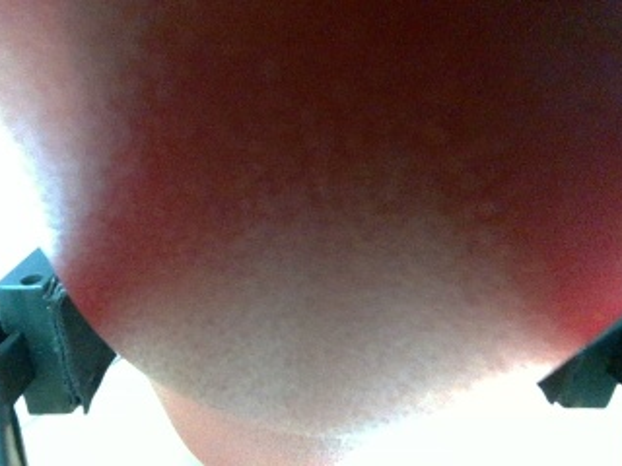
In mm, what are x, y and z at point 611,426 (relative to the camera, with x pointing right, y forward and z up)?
(139, 208, -90)

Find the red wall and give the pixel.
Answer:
[368, 195]

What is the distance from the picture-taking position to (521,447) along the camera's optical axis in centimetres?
19.3

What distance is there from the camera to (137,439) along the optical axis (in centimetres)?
16.4

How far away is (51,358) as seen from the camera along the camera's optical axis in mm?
68

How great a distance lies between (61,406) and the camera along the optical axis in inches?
2.80

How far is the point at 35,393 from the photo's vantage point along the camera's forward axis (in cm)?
7.0

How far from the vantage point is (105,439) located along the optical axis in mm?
162

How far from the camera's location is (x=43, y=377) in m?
0.069

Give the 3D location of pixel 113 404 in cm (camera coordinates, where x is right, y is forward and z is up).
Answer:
(-8.4, 17.2, -7.3)

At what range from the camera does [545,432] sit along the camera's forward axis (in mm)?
201
